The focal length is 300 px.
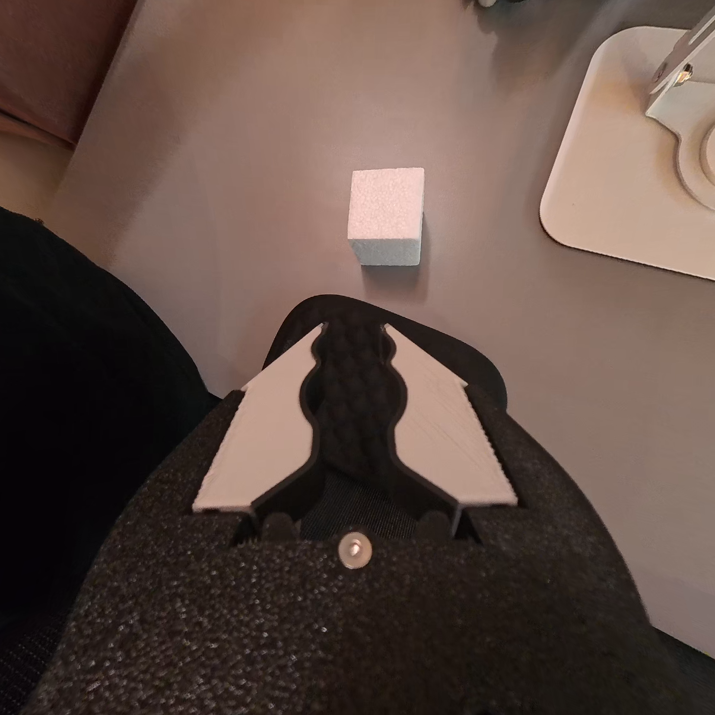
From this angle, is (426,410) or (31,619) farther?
(31,619)

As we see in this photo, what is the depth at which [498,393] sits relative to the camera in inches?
8.31

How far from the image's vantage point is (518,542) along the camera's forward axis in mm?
57

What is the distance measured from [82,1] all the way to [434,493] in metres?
0.54

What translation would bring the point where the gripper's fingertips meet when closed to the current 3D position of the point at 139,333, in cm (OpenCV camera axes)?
(-17.7, -0.5, 9.1)

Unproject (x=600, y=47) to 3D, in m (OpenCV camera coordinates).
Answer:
(0.181, -0.231, 0.224)

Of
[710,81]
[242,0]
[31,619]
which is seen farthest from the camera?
[242,0]

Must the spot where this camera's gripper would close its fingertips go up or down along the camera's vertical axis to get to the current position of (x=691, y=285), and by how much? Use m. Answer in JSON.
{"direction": "up", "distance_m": 0.035}

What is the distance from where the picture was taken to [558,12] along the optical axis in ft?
0.77

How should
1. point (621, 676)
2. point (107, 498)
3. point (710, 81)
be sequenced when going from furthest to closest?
point (710, 81)
point (107, 498)
point (621, 676)

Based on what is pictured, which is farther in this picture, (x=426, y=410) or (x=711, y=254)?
(x=711, y=254)

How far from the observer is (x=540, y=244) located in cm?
22.6

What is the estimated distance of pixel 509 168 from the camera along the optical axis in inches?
9.22

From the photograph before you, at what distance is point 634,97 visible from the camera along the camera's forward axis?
8.55 inches

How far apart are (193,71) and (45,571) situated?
0.42 meters

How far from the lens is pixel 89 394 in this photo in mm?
190

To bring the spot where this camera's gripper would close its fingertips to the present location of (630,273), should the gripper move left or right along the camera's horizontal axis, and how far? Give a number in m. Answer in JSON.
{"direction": "right", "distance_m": 0.194}

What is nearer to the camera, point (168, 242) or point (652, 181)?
point (652, 181)

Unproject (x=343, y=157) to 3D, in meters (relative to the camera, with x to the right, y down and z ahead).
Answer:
(-0.013, -0.174, 0.262)

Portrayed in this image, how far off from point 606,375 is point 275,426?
0.780ft

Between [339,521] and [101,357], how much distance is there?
0.664ft

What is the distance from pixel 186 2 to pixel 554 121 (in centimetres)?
37.9

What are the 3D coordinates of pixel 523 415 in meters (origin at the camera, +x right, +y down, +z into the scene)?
(0.122, 0.042, 0.220)

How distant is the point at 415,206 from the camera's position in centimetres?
19.7

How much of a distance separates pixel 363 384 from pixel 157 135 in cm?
32.7

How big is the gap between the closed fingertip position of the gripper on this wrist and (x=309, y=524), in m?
0.16

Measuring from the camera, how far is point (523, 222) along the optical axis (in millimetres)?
230
